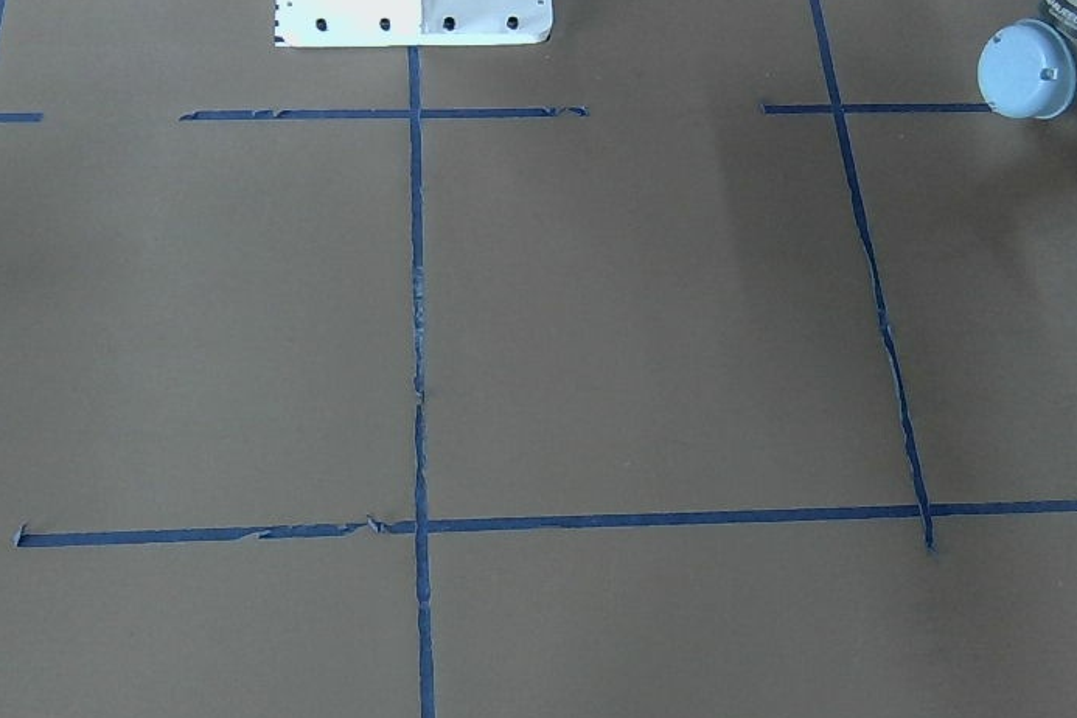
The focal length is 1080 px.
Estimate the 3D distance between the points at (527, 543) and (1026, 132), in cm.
62.7
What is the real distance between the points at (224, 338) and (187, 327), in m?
0.04
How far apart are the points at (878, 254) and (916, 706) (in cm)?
39.2
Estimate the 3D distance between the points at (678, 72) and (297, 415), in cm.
49.2
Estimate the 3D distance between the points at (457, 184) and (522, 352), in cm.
17.9
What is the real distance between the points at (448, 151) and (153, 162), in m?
0.26
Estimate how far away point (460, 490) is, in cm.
84.8
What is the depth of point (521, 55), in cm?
102.8
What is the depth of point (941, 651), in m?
0.81
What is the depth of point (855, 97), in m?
1.03
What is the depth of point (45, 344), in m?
0.88
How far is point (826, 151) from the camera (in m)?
1.00
